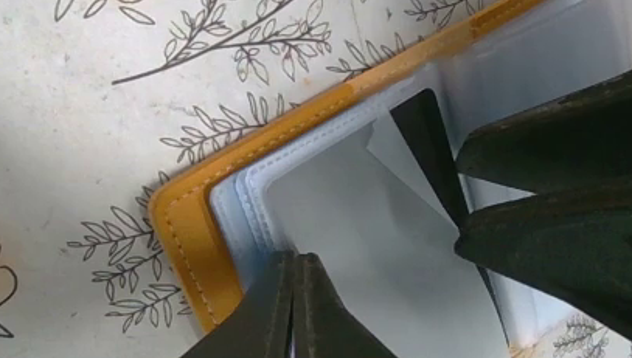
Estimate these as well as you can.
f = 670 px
Query: How far off is point (165, 27) from whoever took this picture (inches)?
Result: 5.3 inches
Query: What's the distance to point (606, 59) from the camera position (inches)?
Result: 8.5 inches
Query: In terms of depth, which comes first from the camera: point (70, 70) or point (263, 27)?
Result: Point (70, 70)
